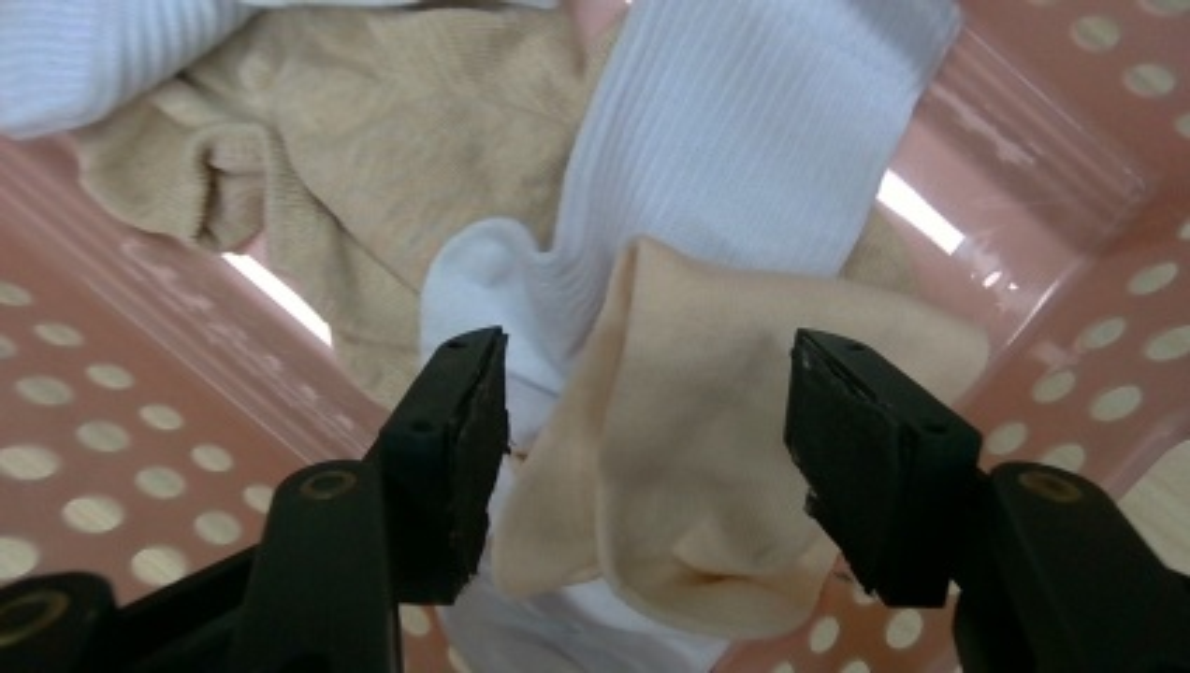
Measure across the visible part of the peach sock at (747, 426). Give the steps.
Real size ≈ 7.4 cm
Opposite edges: (655, 619), (819, 278)
Size in pixels = sqrt((819 - 655)^2 + (619 - 278)^2) = 378 px
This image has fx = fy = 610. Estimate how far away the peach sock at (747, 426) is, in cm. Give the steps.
Distance from the camera = focal length * real size / size in pixels = 610 * 7.4 / 378 = 11.9 cm
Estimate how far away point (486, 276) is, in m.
0.13
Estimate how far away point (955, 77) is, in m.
0.14
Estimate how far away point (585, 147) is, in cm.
12.7
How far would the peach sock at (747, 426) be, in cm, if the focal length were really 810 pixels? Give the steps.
Distance from the camera = focal length * real size / size in pixels = 810 * 7.4 / 378 = 15.9 cm
